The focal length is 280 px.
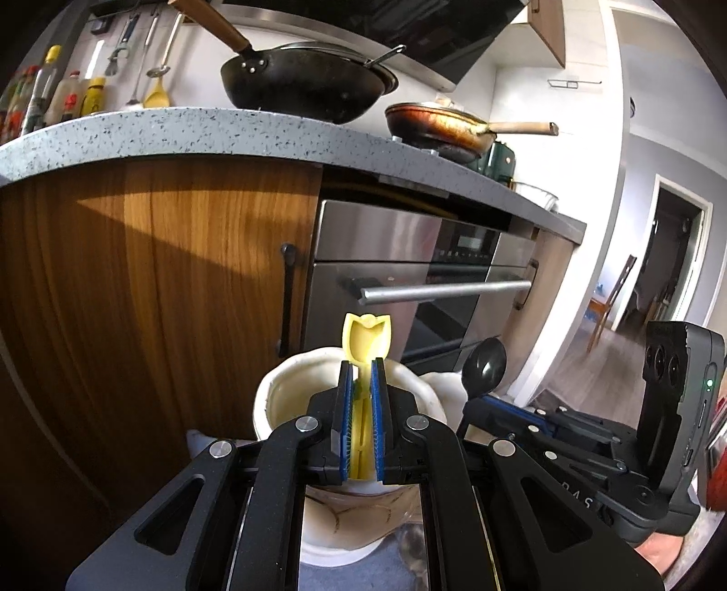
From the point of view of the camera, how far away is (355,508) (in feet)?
0.30

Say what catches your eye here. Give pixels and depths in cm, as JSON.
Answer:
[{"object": "wok", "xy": [309, 87], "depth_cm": 37.0}, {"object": "cream ceramic jar", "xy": [282, 400], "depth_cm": 12.1}, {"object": "spoon", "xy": [484, 366], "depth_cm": 16.7}, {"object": "frying pan", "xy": [441, 130], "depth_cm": 57.4}, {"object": "yellow plastic utensil", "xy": [366, 342], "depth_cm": 13.1}]

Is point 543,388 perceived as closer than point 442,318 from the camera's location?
No

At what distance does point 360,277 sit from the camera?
386 mm

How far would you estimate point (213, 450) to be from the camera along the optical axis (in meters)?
0.07

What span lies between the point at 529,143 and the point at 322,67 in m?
1.05

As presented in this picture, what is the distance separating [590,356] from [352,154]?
2430 millimetres

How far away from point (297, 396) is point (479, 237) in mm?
473

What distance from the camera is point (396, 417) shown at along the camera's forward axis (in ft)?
0.29

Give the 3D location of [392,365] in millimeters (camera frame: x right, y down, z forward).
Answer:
(15, 33, 142)

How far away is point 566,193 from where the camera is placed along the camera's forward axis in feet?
2.79

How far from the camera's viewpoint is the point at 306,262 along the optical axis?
0.33m

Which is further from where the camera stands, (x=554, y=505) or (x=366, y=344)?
(x=366, y=344)

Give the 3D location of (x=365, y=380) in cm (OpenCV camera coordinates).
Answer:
(0.1, 3.6, 12.2)

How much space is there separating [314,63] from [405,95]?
2.196ft

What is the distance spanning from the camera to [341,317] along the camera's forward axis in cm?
39.9

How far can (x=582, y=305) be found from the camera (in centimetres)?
90.9

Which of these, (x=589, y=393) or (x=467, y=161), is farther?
(x=589, y=393)
